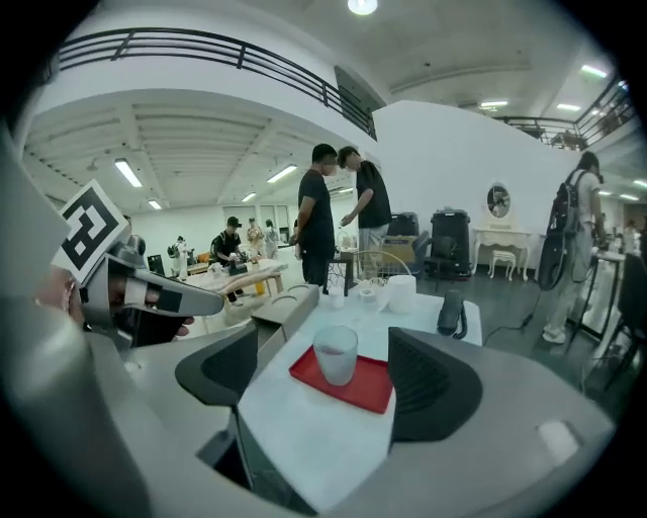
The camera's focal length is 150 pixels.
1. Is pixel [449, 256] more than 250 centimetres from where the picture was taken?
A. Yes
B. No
B.
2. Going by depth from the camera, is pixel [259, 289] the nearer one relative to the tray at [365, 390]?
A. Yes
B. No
B.
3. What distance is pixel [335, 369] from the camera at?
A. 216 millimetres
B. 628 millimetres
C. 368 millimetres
A.
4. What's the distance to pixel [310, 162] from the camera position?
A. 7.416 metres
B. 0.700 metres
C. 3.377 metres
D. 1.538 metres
C.
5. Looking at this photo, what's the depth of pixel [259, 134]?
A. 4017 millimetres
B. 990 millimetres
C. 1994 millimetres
C.
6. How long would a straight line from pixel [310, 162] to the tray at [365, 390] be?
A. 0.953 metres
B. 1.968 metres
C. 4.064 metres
C.
